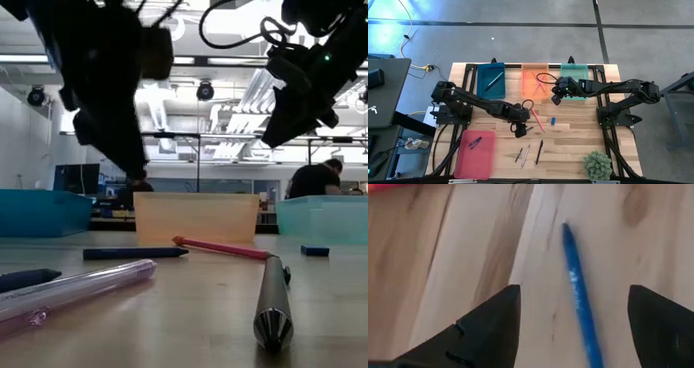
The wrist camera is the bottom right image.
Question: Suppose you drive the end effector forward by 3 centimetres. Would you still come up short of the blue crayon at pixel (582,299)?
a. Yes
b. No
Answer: a. Yes

